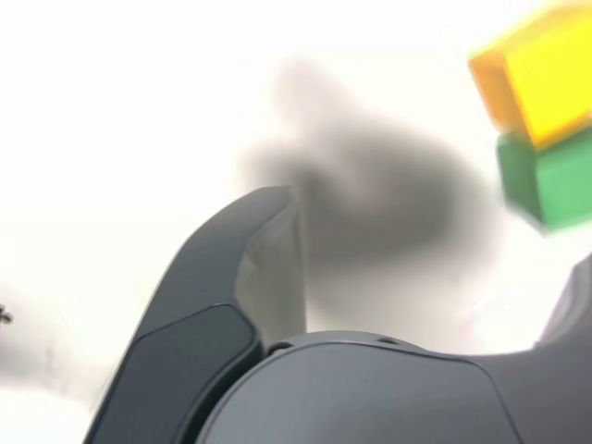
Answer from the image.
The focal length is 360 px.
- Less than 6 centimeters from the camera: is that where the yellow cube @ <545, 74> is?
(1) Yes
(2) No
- (2)
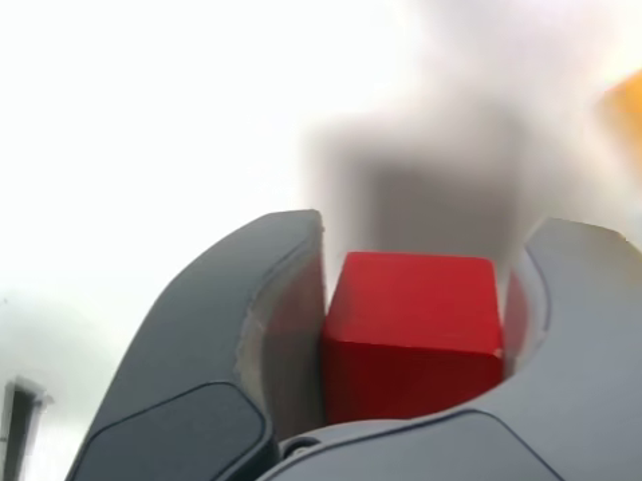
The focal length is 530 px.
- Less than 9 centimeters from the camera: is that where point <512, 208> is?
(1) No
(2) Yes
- (1)
